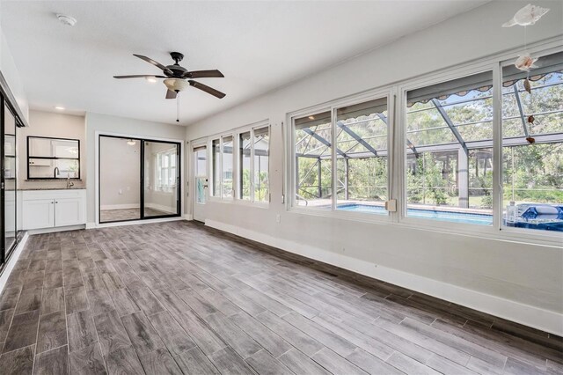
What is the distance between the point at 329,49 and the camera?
120 inches

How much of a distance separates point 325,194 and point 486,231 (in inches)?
74.2

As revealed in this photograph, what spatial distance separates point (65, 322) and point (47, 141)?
543 cm

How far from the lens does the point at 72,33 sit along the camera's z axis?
2758 millimetres

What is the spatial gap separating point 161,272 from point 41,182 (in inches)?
182

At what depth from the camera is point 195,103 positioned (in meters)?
5.15

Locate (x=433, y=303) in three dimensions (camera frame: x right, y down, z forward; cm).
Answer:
(140, 107, 245)

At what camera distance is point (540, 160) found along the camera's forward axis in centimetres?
212

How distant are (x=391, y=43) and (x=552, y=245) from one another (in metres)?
2.34

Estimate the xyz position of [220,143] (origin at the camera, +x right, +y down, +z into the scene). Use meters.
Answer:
(-1.39, -0.99, 6.03)

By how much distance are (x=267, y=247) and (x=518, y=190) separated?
3.24 meters

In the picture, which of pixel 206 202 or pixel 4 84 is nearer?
pixel 4 84

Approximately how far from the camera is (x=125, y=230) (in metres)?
5.80

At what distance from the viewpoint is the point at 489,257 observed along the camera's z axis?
2.26m

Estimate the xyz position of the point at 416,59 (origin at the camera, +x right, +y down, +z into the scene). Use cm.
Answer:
(138, -130, 271)

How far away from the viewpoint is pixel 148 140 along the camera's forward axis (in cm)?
670

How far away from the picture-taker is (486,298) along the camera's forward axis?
2.28 metres

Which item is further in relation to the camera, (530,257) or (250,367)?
(530,257)

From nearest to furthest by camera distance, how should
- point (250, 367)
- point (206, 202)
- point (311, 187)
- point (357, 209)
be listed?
point (250, 367)
point (357, 209)
point (311, 187)
point (206, 202)

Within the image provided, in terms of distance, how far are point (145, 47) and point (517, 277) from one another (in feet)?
13.9

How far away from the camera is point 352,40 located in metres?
2.85

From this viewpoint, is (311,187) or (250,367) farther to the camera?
(311,187)

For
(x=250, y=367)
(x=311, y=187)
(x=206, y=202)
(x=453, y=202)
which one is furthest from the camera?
(x=206, y=202)
